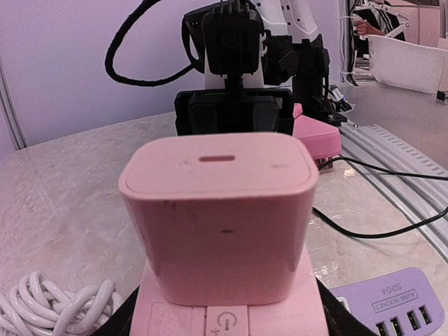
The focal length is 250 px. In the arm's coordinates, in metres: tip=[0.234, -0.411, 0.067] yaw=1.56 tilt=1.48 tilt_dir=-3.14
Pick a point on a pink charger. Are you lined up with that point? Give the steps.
Pink charger: at (218, 204)
Where the gripper would land, going straight down: (227, 290)
Error right in the image: about 0.006 m, after correcting for the viewing angle (in raw pixels, the point is left of the landing spot)
Error up in the image: about -0.019 m, after correcting for the viewing angle (in raw pixels, the point is above the landing spot)
Image right, in the arm's axes = (cos(yaw), sin(yaw)) = (cos(1.56), sin(1.56)) = (0.011, 1.000)
Image up, in the arm's axes = (-sin(yaw), cos(yaw)) = (-1.000, 0.011)
Move = error right * image right + error up * image up = 0.006 * (0.011, 1.000) + (-0.019) * (-1.000, 0.011) = (0.019, 0.006) m
Target = tip + move = (0.234, -0.411) + (0.019, 0.006) = (0.253, -0.405) m
Distance to move = sqrt(0.019^2 + 0.006^2) = 0.01992 m
Lined up (within 0.02 m)? 0.01992 < 0.02, so yes
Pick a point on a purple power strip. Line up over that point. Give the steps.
Purple power strip: at (397, 304)
Where the gripper would land, going straight down: (227, 290)
Error right in the image: about 0.094 m
Error up in the image: about -0.007 m
Image right, in the arm's axes = (cos(yaw), sin(yaw)) = (cos(1.56), sin(1.56)) = (0.011, 1.000)
Image up, in the arm's axes = (-sin(yaw), cos(yaw)) = (-1.000, 0.011)
Move = error right * image right + error up * image up = 0.094 * (0.011, 1.000) + (-0.007) * (-1.000, 0.011) = (0.008, 0.094) m
Target = tip + move = (0.234, -0.411) + (0.008, 0.094) = (0.242, -0.317) m
Distance to move = sqrt(0.008^2 + 0.094^2) = 0.094 m
Lined up already (within 0.02 m)? 0.094 >= 0.02, so no
